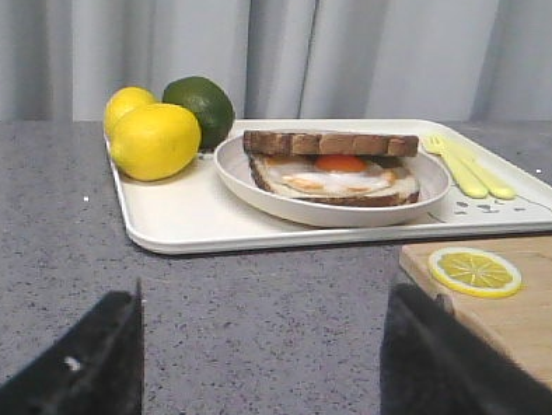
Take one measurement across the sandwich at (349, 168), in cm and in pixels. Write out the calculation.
Physical size ≈ 13.9 cm
Endpoints: (249, 167), (410, 170)
Apparent size = √((410 − 249)² + (170 − 167)²) = 161 px
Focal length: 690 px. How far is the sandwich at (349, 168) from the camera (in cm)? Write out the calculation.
Depth = focal length × physical size ÷ apparent size = 690 × 13.9 ÷ 161 = 59.6 cm
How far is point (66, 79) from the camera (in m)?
0.74
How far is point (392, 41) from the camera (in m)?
0.85
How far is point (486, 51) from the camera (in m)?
0.84
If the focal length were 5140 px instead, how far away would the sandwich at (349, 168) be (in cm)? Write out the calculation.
Depth = focal length × physical size ÷ apparent size = 5140 × 13.9 ÷ 161 = 443.8 cm
